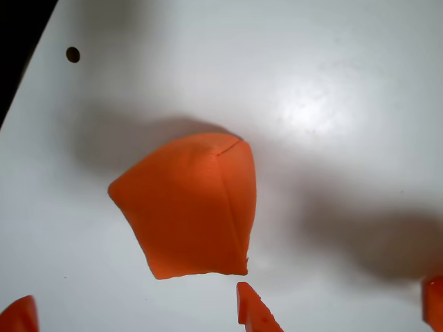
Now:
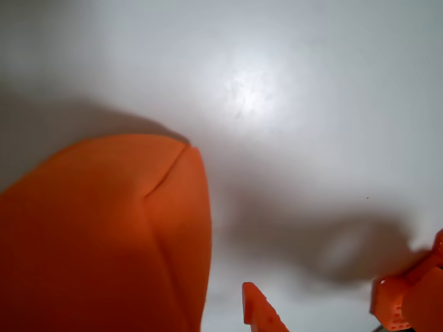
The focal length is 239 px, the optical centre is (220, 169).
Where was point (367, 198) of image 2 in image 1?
[402, 191]
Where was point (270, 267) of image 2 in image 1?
[312, 252]
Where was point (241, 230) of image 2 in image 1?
[284, 214]
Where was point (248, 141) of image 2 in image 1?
[287, 138]
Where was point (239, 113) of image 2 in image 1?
[279, 117]
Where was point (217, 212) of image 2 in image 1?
[263, 196]
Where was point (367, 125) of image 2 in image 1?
[391, 124]
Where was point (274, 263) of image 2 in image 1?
[316, 249]
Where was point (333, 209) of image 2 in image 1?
[368, 199]
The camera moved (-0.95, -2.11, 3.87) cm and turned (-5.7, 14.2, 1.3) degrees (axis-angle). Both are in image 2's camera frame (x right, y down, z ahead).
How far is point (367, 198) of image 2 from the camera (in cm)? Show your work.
Same point in image 1: (402, 191)
Lens distortion: small
With the camera's turn undone = (402, 191) rotated by (5.7, -14.2, -1.3) degrees = (322, 163)
Shift in x = 322 - 367 = -45 px
Pixels from centre = 322 - 220 = 102 px
Depth = (focal length * move right - pixels from centre * move ahead) / shift = (239 * (-0.95) - 102 * 3.87) / (-45) = (-227.05 - 394.74) / (-45) = -621.79 / (-45) = 13.8 cm
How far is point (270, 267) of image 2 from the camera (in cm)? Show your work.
Same point in image 1: (312, 252)
Lens distortion: small
With the camera's turn undone = (312, 252) rotated by (5.7, -14.2, -1.3) degrees = (249, 221)
Shift in y = 221 - 267 = -46 px
Pixels from centre = 221 - 169 = 52 px
Depth = (focal length * move down - pixels from centre * move ahead) / shift = (239 * (-2.11) - 52 * 3.87) / (-46) = (-504.29 - 201.24) / (-46) = -705.53 / (-46) = 15.3 cm
